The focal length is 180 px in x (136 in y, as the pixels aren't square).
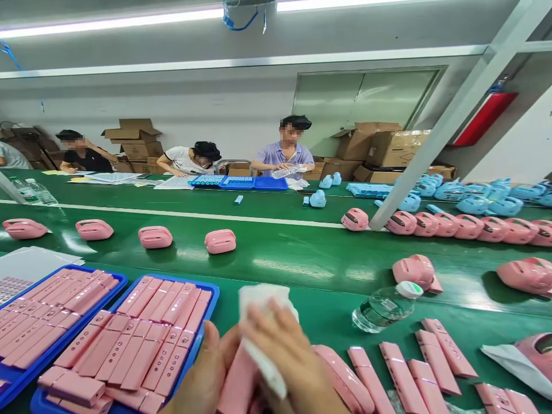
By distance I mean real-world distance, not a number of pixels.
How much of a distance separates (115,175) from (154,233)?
1258 mm

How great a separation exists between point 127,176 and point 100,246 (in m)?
1.04

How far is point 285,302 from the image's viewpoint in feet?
0.76

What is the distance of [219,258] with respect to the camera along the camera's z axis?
65.7cm

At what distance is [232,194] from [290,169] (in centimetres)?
45.8

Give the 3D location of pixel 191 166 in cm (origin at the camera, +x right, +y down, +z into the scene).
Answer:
(-76.8, -49.2, 152.6)

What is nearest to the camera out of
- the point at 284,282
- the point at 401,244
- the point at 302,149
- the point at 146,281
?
the point at 146,281

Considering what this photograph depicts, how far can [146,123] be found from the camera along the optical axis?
2518mm

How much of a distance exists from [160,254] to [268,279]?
43.8cm

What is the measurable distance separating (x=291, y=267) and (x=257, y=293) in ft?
1.51

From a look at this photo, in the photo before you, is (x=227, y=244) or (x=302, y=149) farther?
(x=302, y=149)

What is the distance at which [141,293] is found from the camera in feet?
1.40

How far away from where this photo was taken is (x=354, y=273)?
0.69 m

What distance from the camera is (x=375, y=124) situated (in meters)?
2.98

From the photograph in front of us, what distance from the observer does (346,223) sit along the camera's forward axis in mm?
942

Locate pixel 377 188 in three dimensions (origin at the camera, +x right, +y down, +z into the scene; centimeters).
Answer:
(66.8, -17.2, 139.5)

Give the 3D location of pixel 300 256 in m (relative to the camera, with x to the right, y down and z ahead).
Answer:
(0.086, 0.250, 0.721)

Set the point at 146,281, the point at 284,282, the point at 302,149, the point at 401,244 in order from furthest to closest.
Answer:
the point at 302,149 > the point at 401,244 > the point at 284,282 > the point at 146,281

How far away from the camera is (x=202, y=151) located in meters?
1.41

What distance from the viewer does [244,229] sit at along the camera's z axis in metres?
0.80

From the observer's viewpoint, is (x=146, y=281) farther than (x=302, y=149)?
No

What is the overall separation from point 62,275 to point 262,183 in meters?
1.24
